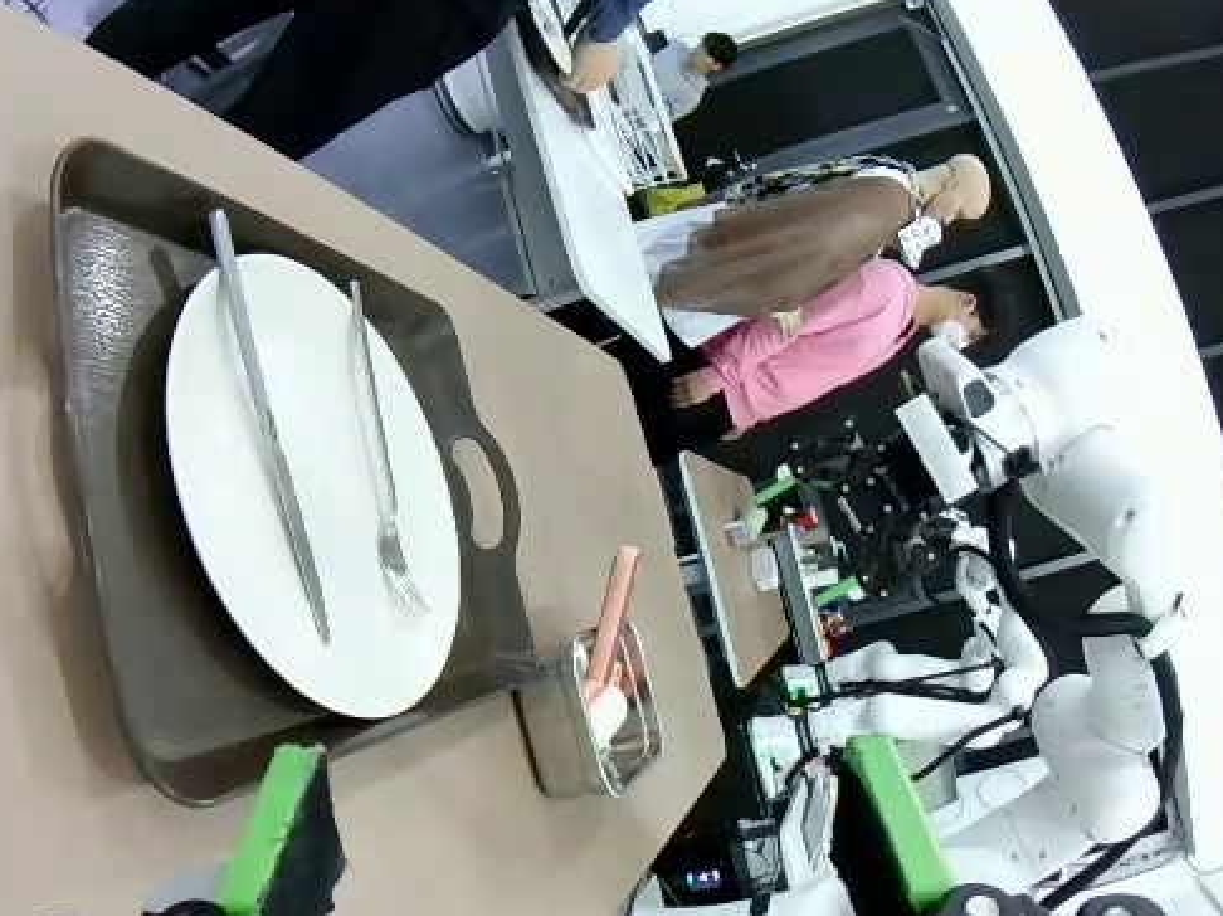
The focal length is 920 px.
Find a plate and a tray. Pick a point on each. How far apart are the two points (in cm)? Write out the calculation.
Plate: at (383, 658), depth ≈ 48.5 cm
Tray: at (205, 708), depth ≈ 36.8 cm
Difference in the image plane ≈ 5.7 cm
Depth difference = 48.5 - 36.8 = 11.7 cm
Straight-line distance = sqrt(difference in the image plane^2 + depth difference^2) = sqrt(5.7^2 + 11.7^2) = 13.0 cm
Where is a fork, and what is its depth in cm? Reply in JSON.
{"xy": [401, 582], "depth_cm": 52.9}
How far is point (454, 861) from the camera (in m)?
0.520
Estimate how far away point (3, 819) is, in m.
0.256
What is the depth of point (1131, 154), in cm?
393.5
